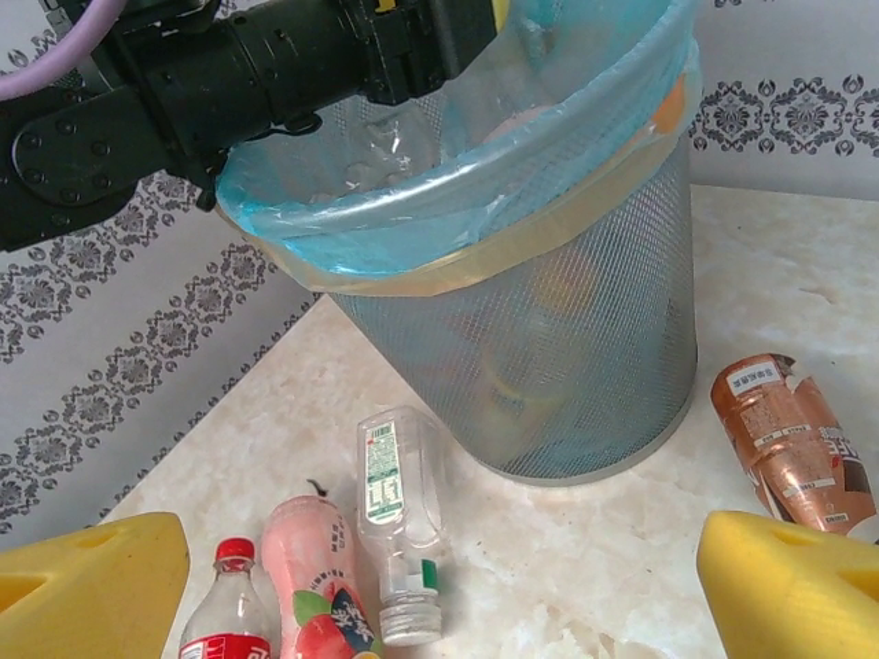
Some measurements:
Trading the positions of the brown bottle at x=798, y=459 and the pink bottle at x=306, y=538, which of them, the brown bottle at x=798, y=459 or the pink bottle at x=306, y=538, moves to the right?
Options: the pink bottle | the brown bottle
the pink bottle
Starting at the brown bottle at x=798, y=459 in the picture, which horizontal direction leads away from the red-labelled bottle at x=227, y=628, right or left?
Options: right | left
right
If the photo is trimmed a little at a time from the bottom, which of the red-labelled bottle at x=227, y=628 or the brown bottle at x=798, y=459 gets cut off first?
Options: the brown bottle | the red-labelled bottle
the red-labelled bottle
